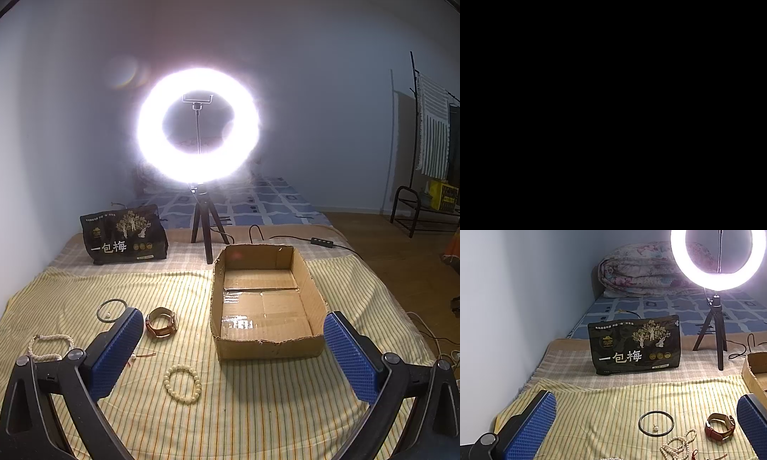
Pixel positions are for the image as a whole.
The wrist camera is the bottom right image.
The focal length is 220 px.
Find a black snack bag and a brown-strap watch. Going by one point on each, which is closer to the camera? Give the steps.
Black snack bag: pixel (634, 345), depth ~ 57.2 cm
Brown-strap watch: pixel (720, 426), depth ~ 39.4 cm
Compare the depths: 39.4 < 57.2
Answer: brown-strap watch
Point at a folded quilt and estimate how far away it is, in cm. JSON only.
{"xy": [640, 271], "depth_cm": 128.7}
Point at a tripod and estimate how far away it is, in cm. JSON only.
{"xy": [719, 327], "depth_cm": 59.0}
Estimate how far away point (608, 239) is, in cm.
164.5
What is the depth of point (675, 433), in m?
0.391
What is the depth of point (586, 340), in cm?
75.5
